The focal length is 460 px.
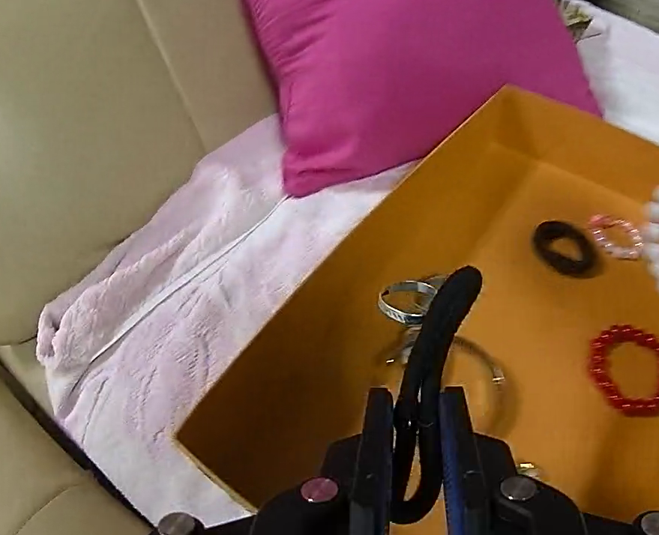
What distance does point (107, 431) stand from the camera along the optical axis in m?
0.251

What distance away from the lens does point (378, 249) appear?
9.94 inches

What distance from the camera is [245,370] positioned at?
0.183 m

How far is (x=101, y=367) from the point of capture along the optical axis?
269 millimetres

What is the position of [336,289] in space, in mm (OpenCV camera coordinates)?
(3, 11, 228)

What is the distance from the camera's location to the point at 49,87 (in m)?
0.266

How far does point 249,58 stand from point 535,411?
34.1 cm

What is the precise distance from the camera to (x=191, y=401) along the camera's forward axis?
25.0 cm

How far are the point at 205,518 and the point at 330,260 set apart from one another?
153mm

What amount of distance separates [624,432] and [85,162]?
0.377 meters

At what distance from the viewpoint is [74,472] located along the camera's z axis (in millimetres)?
239

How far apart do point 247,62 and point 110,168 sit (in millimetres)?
145

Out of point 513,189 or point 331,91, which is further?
point 513,189

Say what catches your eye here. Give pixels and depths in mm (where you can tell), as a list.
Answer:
- magenta pillow (387,1): 294 mm
- black hair tie (565,249)
- red bead bracelet (630,369)
- black cord band (444,324)
- orange tray (333,285): 223 mm
- beige leather sofa (5,85)

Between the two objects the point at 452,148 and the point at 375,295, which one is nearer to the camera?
the point at 375,295

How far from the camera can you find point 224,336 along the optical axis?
0.890 ft

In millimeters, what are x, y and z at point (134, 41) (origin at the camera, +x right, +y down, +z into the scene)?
(-154, -169, 297)

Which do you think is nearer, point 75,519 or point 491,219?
point 75,519
